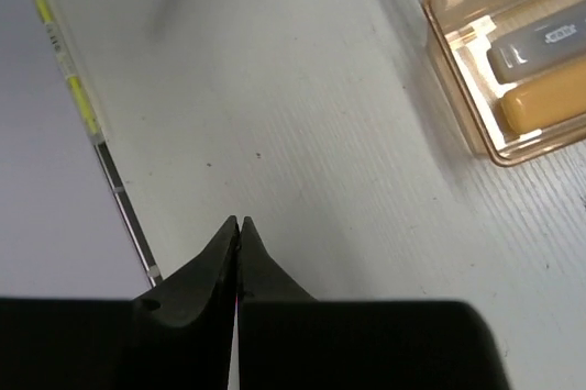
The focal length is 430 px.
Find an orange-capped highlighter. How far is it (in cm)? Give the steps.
Position in the image: (573, 89)
Edge pixels: (552, 72), (570, 118)
Size in the image = sqrt((570 - 552)^2 + (118 - 72)^2) = 49 px
True size ≈ 2.4 cm
Depth = focal length * true size / size in the image = 430 * 2.4 / 49 = 21.1 cm
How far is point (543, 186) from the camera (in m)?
0.221
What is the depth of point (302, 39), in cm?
26.3
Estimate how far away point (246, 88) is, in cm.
27.6
